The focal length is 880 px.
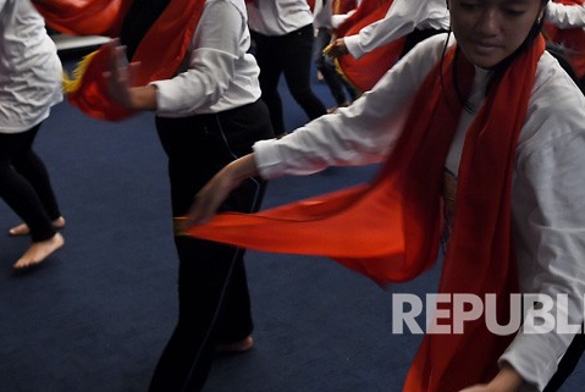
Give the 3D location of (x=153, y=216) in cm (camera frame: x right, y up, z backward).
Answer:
(-66, -10, -418)

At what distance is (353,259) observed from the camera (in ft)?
5.24

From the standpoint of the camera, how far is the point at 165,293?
3374mm

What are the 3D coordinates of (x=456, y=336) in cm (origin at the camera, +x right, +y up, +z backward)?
(27, -23, -148)

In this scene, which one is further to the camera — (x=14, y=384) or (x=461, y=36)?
(x=14, y=384)

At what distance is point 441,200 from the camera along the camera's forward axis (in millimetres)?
1624

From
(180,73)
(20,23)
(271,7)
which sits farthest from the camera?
(271,7)

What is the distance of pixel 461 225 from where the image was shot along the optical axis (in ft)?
4.72

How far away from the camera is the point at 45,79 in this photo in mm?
3492

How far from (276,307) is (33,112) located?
1.23 metres

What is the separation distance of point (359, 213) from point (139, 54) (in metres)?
0.96

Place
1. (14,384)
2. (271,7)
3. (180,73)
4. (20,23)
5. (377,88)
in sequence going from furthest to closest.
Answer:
(271,7)
(20,23)
(14,384)
(180,73)
(377,88)

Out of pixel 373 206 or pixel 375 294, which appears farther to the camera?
pixel 375 294

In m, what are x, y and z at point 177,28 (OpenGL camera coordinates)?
(-0.30, 0.43, -2.26)

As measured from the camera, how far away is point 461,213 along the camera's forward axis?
143 cm

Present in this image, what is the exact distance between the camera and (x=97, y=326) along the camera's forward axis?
3152 mm

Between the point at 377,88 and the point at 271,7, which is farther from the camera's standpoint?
the point at 271,7

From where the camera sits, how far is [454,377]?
4.91 ft

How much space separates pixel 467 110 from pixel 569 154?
23cm

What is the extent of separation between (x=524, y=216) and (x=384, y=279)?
33cm

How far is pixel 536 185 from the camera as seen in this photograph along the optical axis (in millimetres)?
1345

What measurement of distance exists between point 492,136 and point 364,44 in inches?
92.4

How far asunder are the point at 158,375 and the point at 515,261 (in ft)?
4.35
